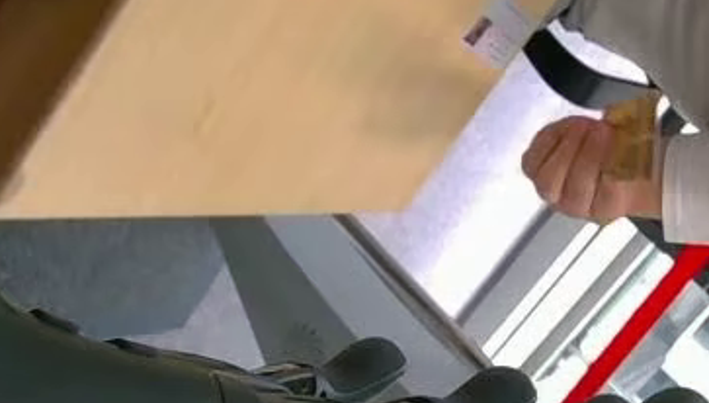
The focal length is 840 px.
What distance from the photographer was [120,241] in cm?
192.2

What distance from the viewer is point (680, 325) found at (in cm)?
403.7

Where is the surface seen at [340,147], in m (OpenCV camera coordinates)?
(-0.008, -0.042, 0.672)

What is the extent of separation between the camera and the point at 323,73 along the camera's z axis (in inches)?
23.34

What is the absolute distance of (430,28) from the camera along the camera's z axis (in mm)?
640

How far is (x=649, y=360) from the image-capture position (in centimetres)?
409.7

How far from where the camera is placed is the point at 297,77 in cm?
57.6

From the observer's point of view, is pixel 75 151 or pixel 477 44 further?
pixel 477 44

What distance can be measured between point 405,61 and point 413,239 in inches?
95.87

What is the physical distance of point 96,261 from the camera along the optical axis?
6.281ft

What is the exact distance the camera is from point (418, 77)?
67.6 cm

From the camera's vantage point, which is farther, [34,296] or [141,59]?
[34,296]

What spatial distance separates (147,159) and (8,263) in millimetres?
1330

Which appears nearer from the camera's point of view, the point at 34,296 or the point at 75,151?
the point at 75,151

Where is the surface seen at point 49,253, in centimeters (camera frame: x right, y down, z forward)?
(-60.0, 10.4, 180.6)

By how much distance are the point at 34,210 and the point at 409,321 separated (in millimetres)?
1204

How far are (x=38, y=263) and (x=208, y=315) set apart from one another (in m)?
0.66
